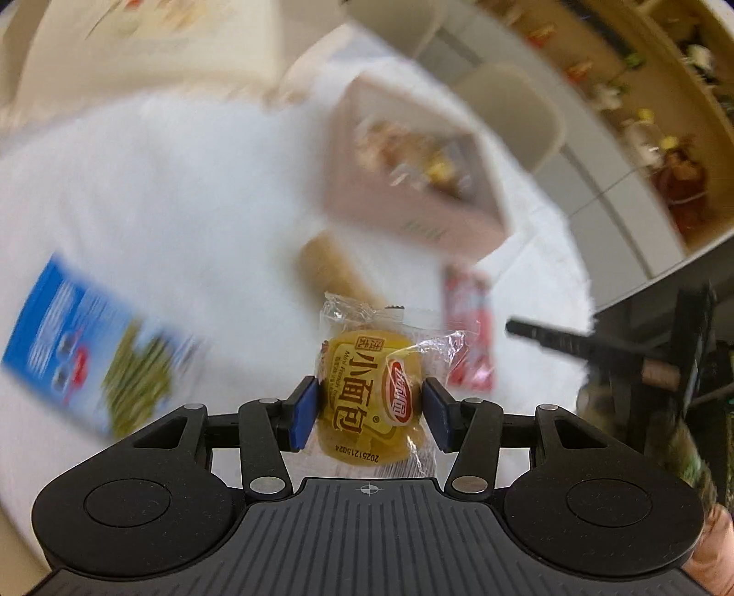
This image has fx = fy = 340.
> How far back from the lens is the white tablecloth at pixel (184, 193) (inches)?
10.4 in.
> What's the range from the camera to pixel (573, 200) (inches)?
44.8 in.
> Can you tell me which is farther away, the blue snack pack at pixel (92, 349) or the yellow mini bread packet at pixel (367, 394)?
The blue snack pack.
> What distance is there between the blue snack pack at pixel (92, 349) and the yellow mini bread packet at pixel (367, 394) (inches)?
7.3 in.
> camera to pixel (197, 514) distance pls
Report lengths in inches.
1.9 in.
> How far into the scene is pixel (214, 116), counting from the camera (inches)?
12.3 in.
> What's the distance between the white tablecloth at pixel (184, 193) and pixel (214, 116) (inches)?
4.8 in.
